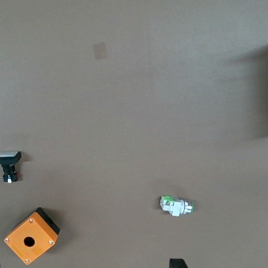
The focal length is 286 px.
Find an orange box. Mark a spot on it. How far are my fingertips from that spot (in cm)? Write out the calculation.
Where the fingertips would meet: at (86, 266), depth ≈ 16.4 cm
Orange box: at (30, 235), depth ≈ 55.7 cm
Ahead = object depth - fingertip depth = 55.7 - 16.4 = 39.3 cm
Right of the fingertips ≈ -13.4 cm
Down from the fingertips ≈ 8.9 cm
Straight-line distance = sqrt(ahead^2 + right^2 + down^2) = sqrt(39.3^2 + (-13.4)^2 + 8.9^2) = 42.5 cm
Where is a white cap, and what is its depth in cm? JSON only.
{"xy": [6, 165], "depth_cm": 57.2}
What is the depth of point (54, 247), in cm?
63.3
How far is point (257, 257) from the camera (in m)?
0.630
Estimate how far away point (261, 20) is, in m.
0.540
